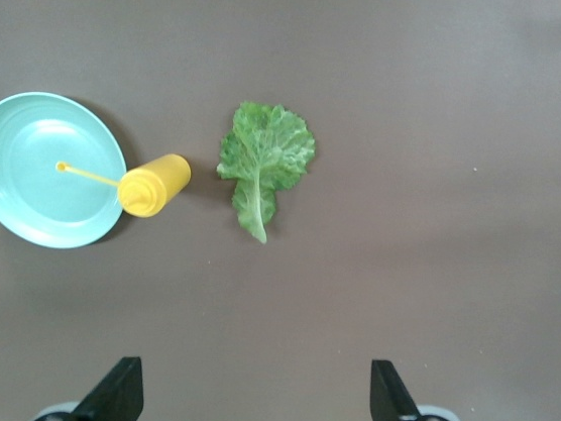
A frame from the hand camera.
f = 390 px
- Which object has less sideways clearance from the picture's left border, the green lettuce leaf or the yellow squeeze bottle @ [147, 187]?
- the yellow squeeze bottle
- If the arm slides the yellow squeeze bottle @ [147, 187] to the right in the image, does that move it away from or toward the green lettuce leaf?
- toward
